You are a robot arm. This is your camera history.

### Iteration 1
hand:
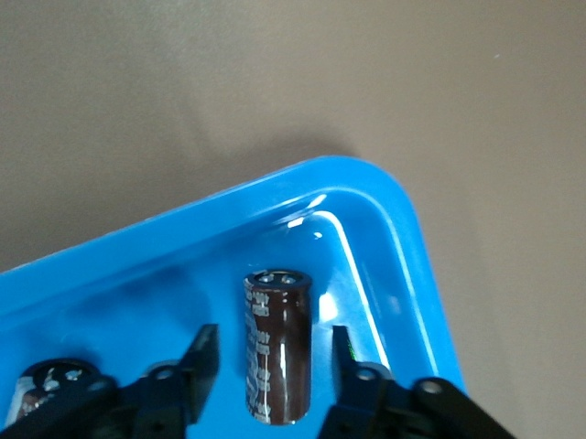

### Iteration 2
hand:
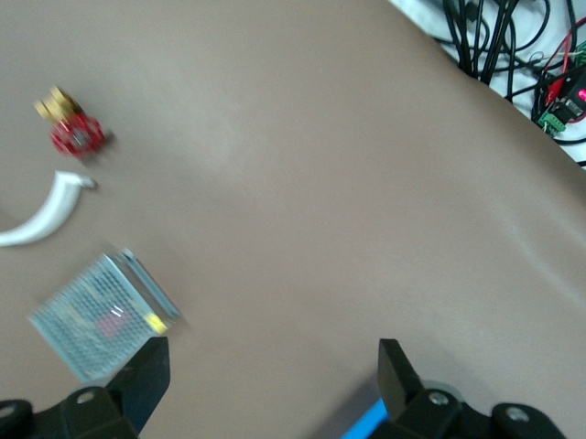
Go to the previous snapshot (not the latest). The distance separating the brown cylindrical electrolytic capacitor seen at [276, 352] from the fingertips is 27 mm.
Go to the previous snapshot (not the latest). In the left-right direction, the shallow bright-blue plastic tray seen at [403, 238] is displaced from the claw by 53 mm to the right.
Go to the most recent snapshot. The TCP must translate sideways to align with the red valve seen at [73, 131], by 224 mm to the left.
